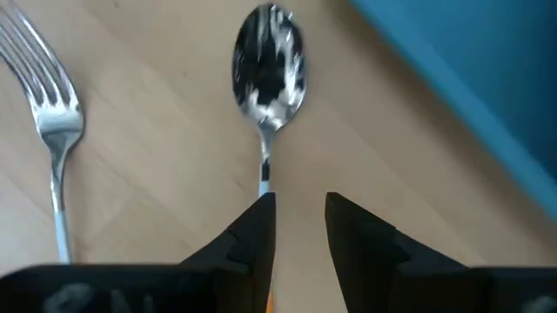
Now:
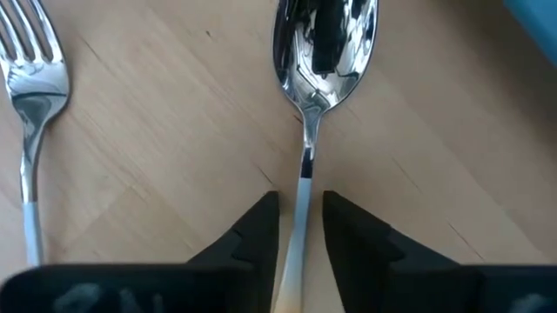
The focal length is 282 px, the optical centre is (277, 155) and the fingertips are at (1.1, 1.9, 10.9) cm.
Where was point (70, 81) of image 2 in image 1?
[84, 117]
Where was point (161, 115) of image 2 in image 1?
[155, 139]
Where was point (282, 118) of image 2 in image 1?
[245, 137]
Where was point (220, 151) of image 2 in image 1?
[202, 165]
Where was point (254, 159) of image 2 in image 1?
[227, 169]
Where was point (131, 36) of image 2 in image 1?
[128, 81]
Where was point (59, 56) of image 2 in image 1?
[75, 101]
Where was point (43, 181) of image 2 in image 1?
[67, 194]
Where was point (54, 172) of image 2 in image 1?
[75, 187]
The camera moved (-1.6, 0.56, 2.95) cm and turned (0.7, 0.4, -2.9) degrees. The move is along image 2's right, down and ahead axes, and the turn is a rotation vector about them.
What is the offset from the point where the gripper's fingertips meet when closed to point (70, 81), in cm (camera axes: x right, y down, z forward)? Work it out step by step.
Match in image 1: (84, 117)
Lens distortion: small
With the camera's turn undone = (84, 117) rotated by (-0.7, -0.4, 2.9) degrees = (84, 111)
Disparity in y = 111 − 81 = 30 px
Pixels from centre = 111 − 155 = -44 px
Depth = (focal length × move down − pixels from centre × move ahead) / disparity = (282 × 0.56 − (-44) × 2.95) / 30 = (157.92 − (-129.8)) / 30 = 287.72 / 30 = 9.6 cm
Right of the camera = (x − centre x) × depth / focal length = (70 − 277) × 9.6 / 282 = -7.0 cm
Down from the camera = (y − centre y) × depth / focal length = (81 − 155) × 9.6 / 282 = -2.5 cm
From the fingertips = (right, down, depth) − fingertips = (-7.0, -2.5, 9.6) − (1.1, 1.9, 10.9) = (-8.1, -4.4, -1.3) cm
If I closed now, would that point be between the fingertips? no
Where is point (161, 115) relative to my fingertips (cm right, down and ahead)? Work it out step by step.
Match in image 1: (155, 139)
Lens distortion: small
With the camera's turn undone = (155, 139) rotated by (-0.7, -0.4, 2.9) degrees = (154, 136)
Disparity in y = 136 − 115 = 21 px
Pixels from centre = 136 − 155 = -19 px
Depth = (focal length × move down − pixels from centre × move ahead) / disparity = (282 × 0.56 − (-19) × 2.95) / 21 = (157.92 − (-56.05)) / 21 = 213.97 / 21 = 10.2 cm
Right of the camera = (x − centre x) × depth / focal length = (161 − 277) × 10.2 / 282 = -4.2 cm
Down from the camera = (y − centre y) × depth / focal length = (115 − 155) × 10.2 / 282 = -1.4 cm
From the fingertips = (right, down, depth) − fingertips = (-4.2, -1.4, 10.2) − (1.1, 1.9, 10.9) = (-5.3, -3.3, -0.7) cm
If I closed now, would that point be between the fingertips? no
